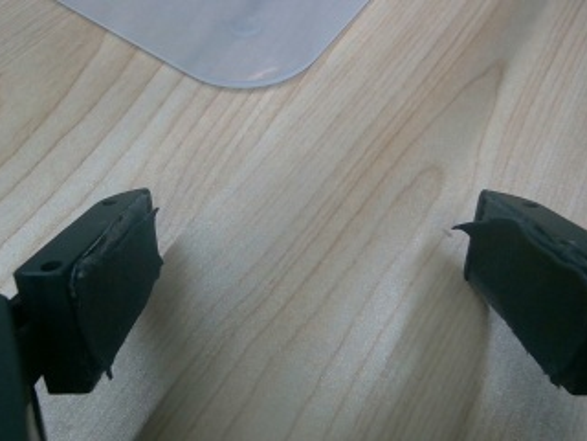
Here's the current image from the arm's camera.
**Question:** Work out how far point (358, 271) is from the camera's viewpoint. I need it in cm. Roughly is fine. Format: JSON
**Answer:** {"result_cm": 10}

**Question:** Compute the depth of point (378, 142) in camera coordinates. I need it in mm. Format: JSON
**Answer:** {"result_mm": 120}

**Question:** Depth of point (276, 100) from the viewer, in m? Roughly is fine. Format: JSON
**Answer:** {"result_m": 0.12}

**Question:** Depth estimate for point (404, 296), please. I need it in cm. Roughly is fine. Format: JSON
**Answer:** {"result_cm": 10}

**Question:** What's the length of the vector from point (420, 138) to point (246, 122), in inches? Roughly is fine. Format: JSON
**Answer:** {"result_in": 2}

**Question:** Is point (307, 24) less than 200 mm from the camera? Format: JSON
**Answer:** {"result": true}

